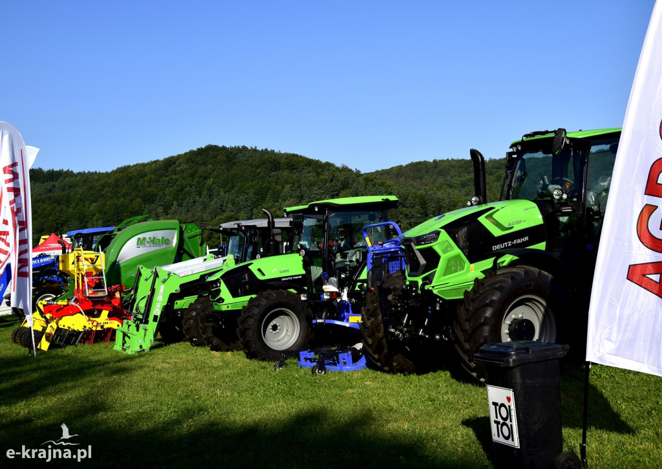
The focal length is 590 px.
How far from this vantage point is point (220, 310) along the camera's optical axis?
9.60 metres

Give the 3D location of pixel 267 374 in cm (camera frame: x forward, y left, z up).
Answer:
(772, 83, -182)

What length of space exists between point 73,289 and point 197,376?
276 inches

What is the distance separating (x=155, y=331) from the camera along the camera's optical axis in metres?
10.2

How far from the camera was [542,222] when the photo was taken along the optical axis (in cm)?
669

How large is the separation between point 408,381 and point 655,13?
4.40 meters

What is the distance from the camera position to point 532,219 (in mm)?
6684

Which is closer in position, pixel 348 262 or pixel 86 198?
pixel 348 262

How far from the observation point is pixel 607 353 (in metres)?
3.82

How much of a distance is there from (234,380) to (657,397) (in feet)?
15.6

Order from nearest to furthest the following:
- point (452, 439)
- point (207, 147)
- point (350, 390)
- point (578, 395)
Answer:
point (452, 439) → point (578, 395) → point (350, 390) → point (207, 147)

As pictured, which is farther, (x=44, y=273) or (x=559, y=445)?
(x=44, y=273)

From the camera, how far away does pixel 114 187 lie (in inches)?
2025

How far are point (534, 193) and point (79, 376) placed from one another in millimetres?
6622

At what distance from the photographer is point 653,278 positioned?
3682 millimetres

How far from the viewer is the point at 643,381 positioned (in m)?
5.95

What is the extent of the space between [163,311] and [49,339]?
2163 mm

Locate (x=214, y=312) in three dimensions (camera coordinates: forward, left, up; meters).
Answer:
(9.74, 1.91, -1.27)

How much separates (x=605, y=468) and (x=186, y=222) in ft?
43.9

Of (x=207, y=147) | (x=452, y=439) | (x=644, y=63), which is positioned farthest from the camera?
(x=207, y=147)

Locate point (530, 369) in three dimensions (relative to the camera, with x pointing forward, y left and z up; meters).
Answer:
(3.84, -1.29, -0.87)

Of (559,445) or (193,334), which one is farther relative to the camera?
(193,334)

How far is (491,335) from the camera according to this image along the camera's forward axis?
18.4 feet
